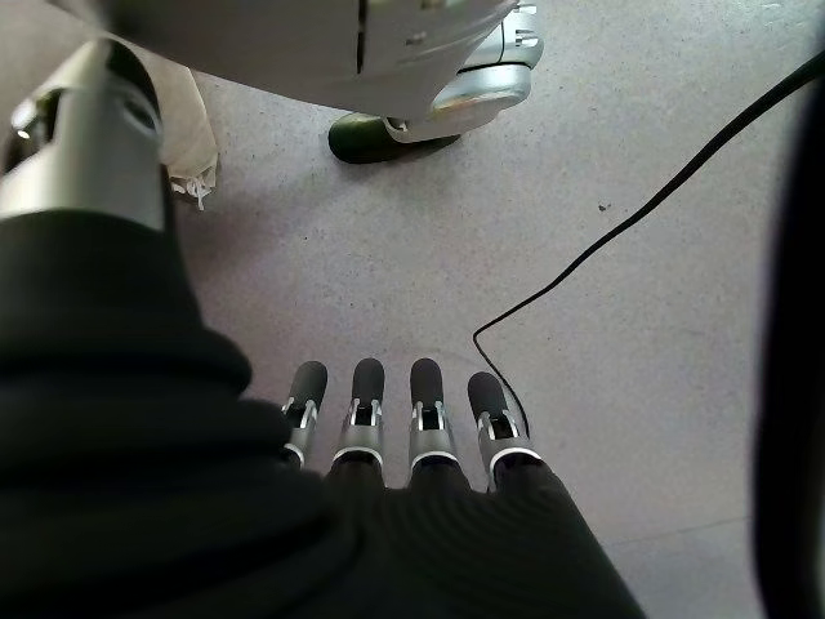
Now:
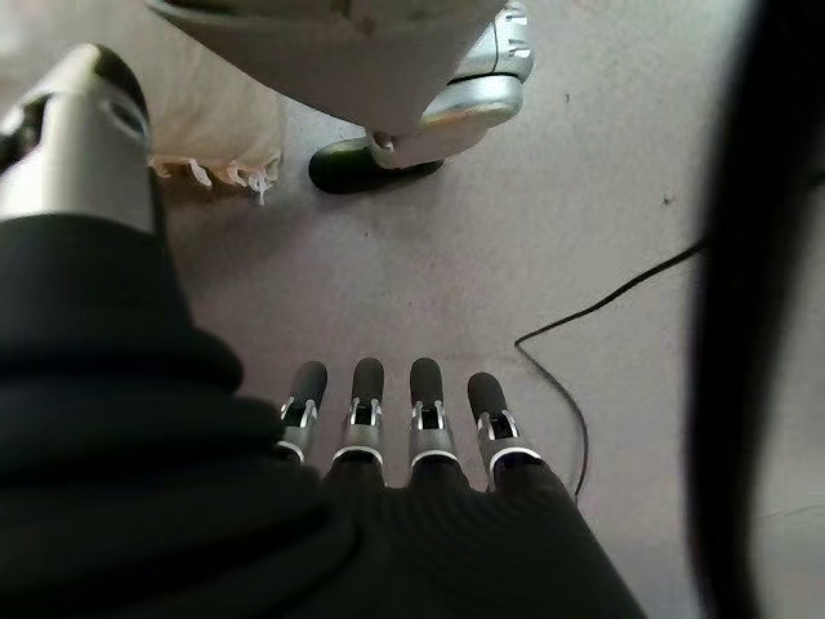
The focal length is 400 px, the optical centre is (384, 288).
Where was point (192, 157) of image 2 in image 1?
hidden
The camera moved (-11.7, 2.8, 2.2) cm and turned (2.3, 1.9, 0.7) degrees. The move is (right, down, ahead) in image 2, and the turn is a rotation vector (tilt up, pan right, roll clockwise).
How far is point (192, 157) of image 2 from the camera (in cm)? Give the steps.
Same point in image 1: hidden, so can't triangulate
Depth by eye ≈ 44.6 cm
